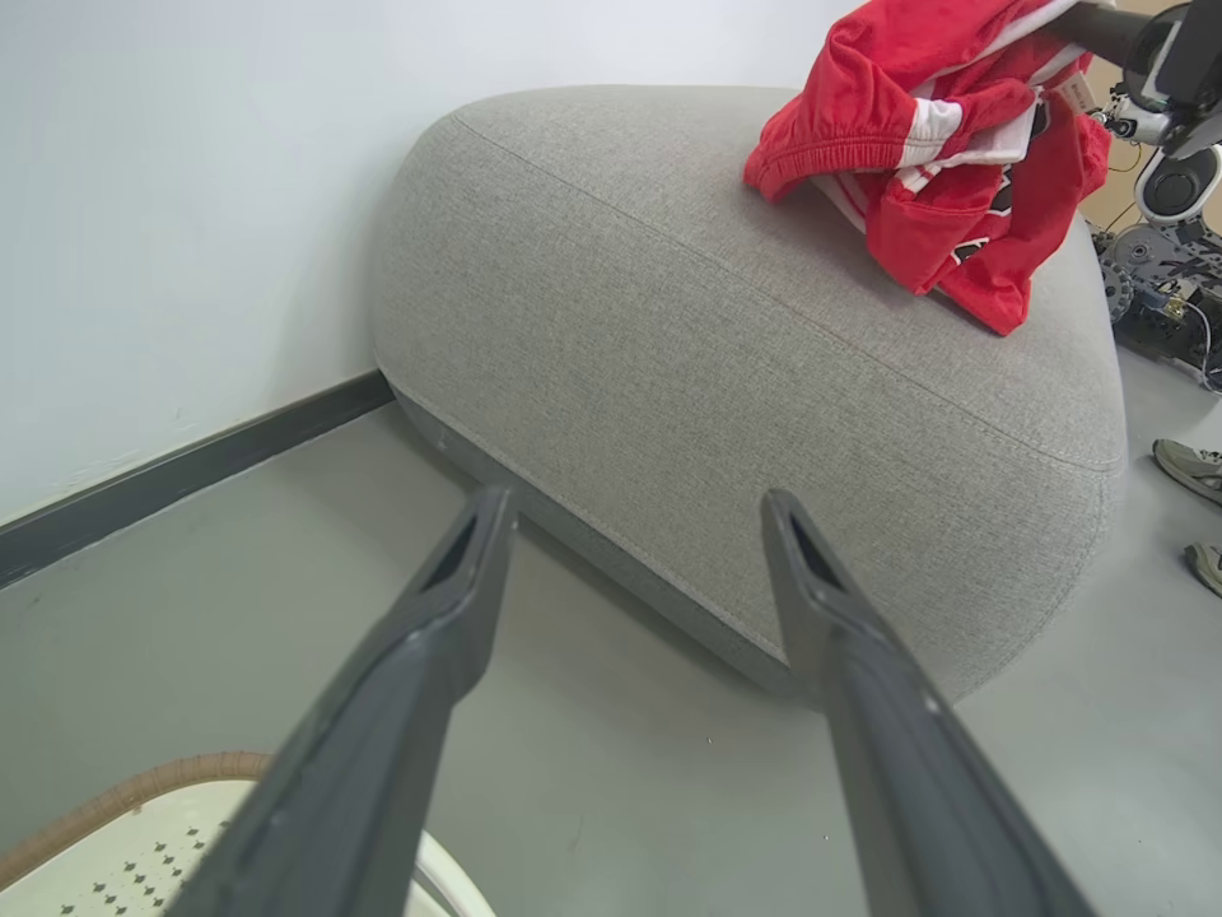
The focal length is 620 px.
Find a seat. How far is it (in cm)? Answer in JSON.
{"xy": [705, 320], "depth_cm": 36.6}
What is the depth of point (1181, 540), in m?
0.970
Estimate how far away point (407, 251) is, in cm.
44.1
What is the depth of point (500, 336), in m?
0.429
